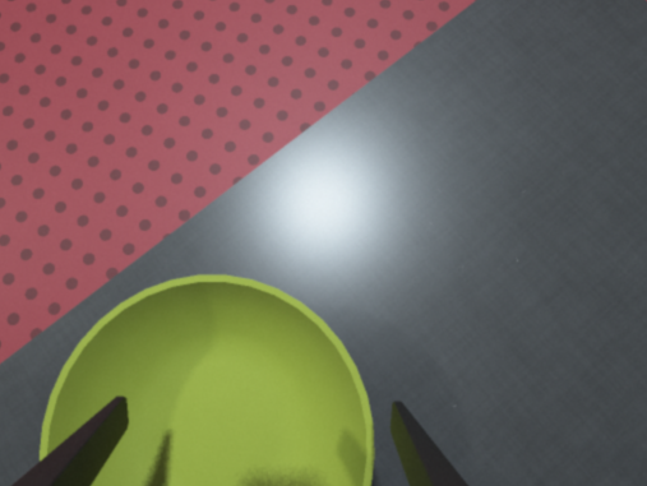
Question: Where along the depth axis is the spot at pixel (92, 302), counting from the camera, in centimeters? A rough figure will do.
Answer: 18 cm

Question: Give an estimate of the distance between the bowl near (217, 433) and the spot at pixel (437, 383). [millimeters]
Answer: 106 mm

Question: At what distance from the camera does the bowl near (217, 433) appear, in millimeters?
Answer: 169 mm

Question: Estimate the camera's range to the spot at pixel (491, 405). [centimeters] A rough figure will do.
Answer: 18 cm

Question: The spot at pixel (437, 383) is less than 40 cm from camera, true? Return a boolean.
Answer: true

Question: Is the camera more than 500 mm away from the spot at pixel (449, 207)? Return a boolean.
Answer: false

